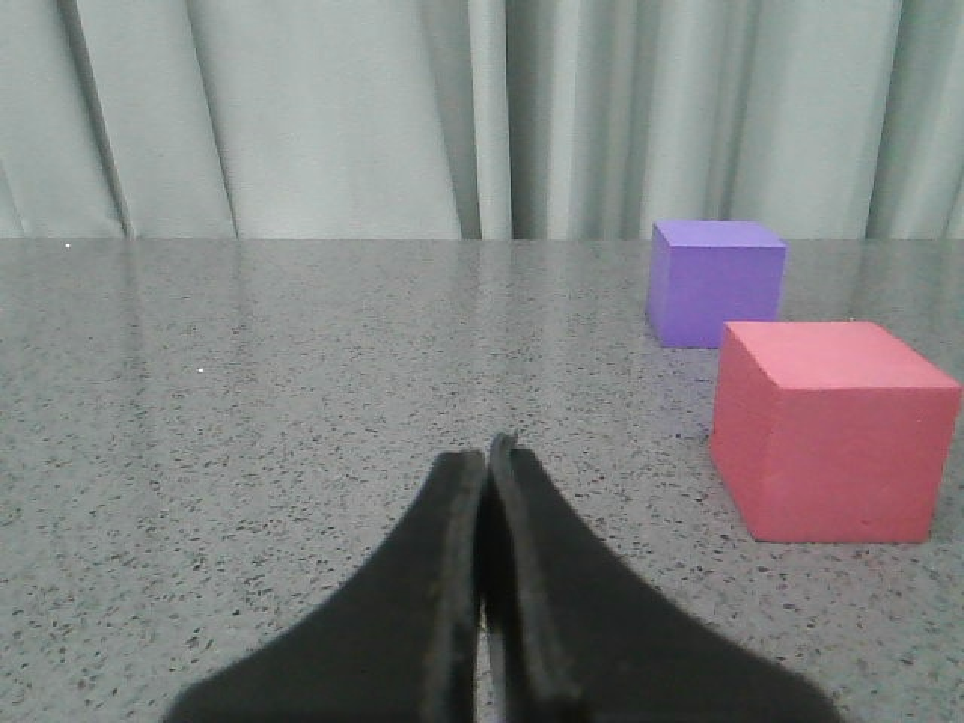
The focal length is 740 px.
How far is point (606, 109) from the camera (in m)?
0.647
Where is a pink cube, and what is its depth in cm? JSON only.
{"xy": [835, 417], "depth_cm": 23.7}
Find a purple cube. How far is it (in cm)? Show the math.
Position in the image: (714, 270)
Edge pixels: (650, 283), (781, 286)
Size in the image = √((781 − 650)² + (286 − 283)²) = 131 px
True size ≈ 7.2 cm
Distance from the camera = focal length × true size / size in the image = 740 × 7.2 / 131 = 40.7 cm
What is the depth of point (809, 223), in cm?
64.6
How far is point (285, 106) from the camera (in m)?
0.618
